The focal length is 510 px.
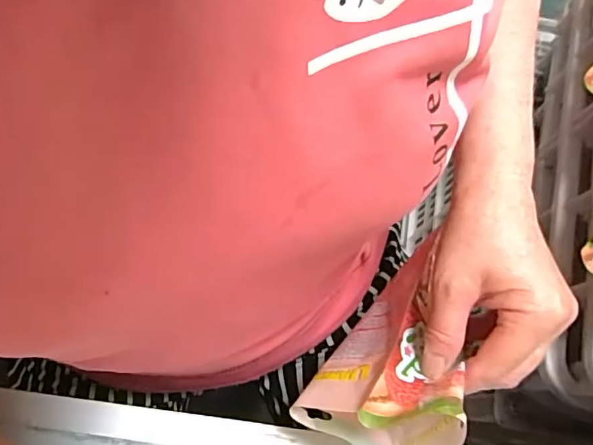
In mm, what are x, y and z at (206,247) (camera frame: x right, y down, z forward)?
(-41, 11, 222)

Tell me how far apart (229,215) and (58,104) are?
0.085 meters

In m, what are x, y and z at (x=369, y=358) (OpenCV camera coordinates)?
(0.043, 0.086, 0.322)

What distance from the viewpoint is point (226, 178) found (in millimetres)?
204

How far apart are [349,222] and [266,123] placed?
0.073m

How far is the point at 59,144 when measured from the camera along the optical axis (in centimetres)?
16.3

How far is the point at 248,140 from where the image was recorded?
0.652 ft

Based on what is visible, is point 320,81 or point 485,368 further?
point 485,368

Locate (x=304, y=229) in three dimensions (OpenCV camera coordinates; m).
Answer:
(0.002, 0.004, 0.241)

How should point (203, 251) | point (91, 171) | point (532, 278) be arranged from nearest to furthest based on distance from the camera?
point (91, 171) < point (203, 251) < point (532, 278)

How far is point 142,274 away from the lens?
0.213 meters

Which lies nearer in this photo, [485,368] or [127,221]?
[127,221]

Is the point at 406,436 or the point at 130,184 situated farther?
the point at 406,436

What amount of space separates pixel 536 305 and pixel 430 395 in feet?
0.245

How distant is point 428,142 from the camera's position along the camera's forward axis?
240mm

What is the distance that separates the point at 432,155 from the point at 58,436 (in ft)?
1.048

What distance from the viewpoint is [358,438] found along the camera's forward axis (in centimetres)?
30.7

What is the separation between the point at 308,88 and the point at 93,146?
83 mm

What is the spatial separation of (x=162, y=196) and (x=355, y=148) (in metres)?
0.085

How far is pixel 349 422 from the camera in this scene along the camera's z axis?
313 mm

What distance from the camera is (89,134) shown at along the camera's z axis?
6.52 inches

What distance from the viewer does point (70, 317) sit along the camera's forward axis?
0.211 metres

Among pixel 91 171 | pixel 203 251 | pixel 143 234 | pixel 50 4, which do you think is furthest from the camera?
pixel 203 251
